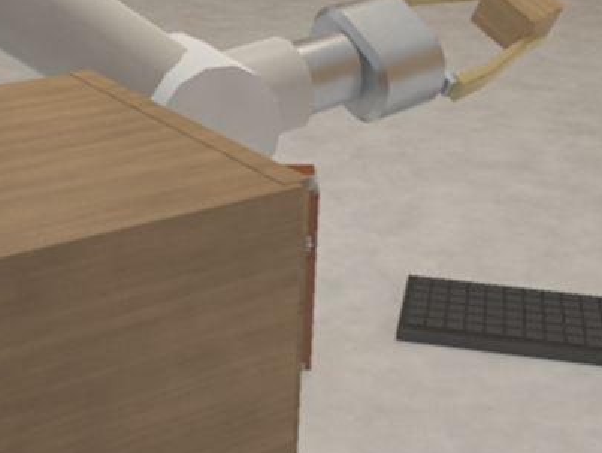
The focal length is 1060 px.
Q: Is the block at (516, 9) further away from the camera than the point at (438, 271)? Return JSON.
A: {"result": false}
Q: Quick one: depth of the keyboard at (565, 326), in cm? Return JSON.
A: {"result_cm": 105.1}
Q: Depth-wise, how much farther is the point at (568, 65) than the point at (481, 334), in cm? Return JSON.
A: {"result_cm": 105.5}
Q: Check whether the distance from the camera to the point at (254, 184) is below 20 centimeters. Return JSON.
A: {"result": false}
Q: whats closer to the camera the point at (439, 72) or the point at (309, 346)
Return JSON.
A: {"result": "point at (439, 72)"}
